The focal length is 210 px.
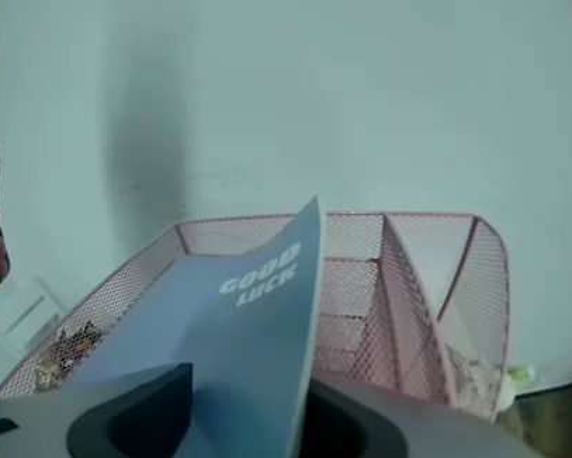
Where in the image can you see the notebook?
[252, 346]

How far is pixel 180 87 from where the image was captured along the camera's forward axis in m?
0.349

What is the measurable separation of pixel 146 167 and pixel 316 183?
0.367 m

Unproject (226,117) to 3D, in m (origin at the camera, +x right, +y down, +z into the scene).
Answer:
(-0.100, -0.211, 0.373)

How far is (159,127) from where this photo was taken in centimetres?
38.0

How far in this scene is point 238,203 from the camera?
1.402ft

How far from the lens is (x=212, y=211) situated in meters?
0.436

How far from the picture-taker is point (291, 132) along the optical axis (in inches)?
14.85

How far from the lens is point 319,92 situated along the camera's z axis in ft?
1.140

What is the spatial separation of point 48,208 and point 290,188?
82.2 centimetres

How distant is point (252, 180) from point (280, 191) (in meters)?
0.058

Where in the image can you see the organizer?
(420, 283)

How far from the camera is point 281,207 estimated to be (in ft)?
1.379

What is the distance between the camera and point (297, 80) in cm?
34.2

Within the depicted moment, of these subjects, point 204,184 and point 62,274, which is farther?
point 62,274

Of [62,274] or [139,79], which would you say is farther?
[62,274]

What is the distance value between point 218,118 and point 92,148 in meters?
0.356

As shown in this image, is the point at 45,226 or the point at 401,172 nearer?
the point at 401,172

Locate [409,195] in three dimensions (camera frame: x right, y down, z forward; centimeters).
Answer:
(23.0, -6.5, 39.2)
